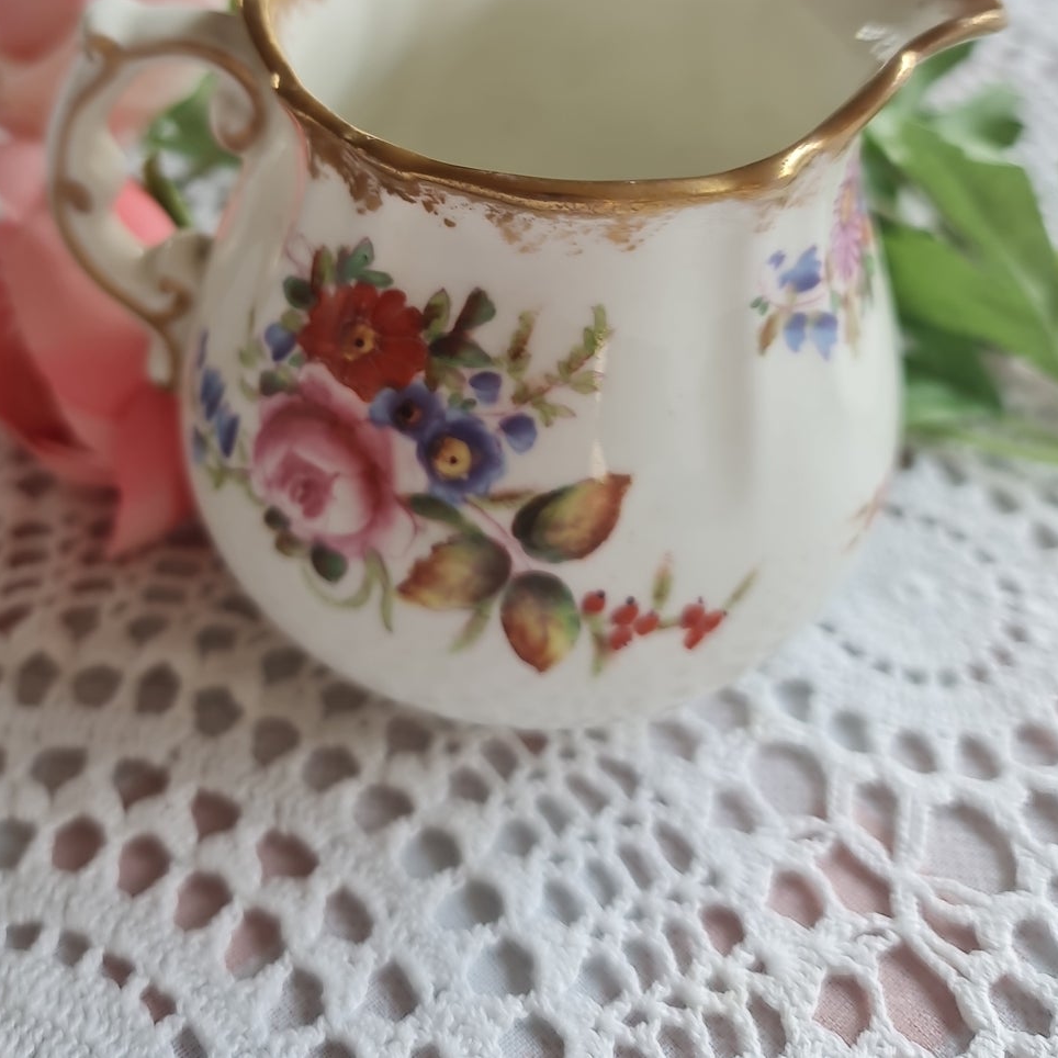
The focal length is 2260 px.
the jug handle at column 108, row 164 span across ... 22mm
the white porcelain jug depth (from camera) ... 226mm
